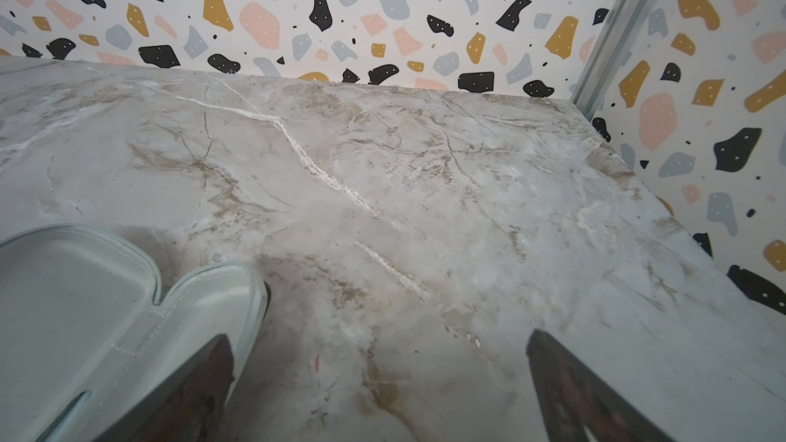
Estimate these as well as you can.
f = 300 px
In the photo, the back sleeve at <51, 305> is found to the left of the gripper.
The z-distance from the camera to the back sleeve at <51, 305> is nineteen centimetres.
